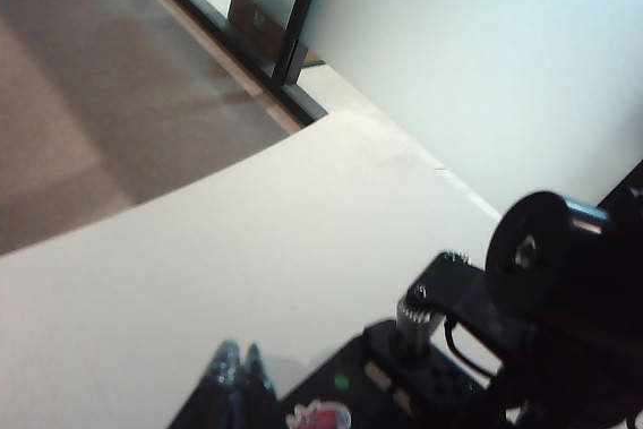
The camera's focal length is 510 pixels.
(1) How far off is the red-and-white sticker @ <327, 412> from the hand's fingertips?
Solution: Approximately 26.8 cm
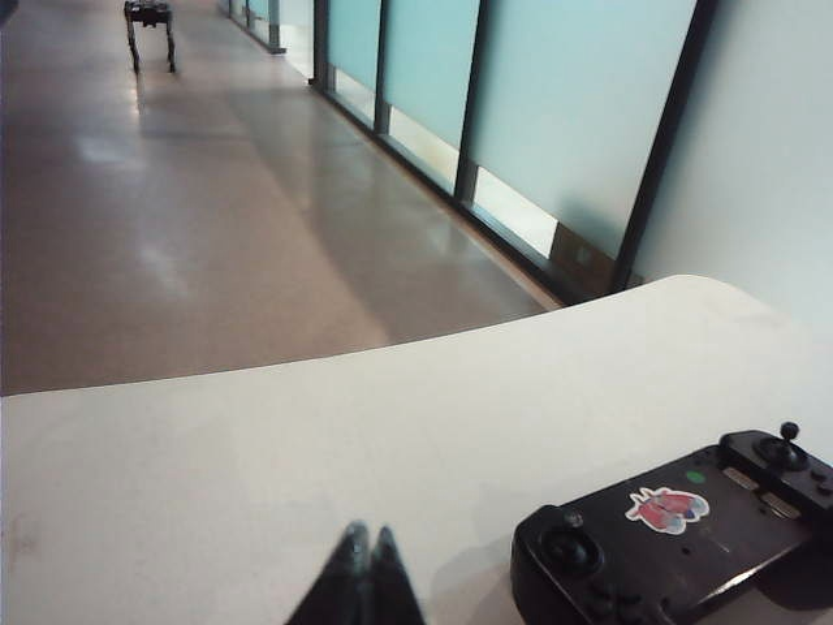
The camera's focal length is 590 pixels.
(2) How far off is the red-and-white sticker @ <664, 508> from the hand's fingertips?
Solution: Approximately 28.5 cm
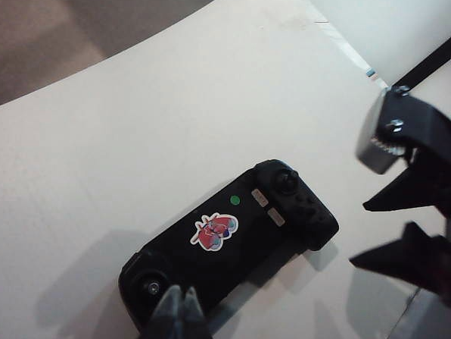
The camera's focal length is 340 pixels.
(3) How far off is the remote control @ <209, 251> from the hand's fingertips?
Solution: Approximately 23.1 cm
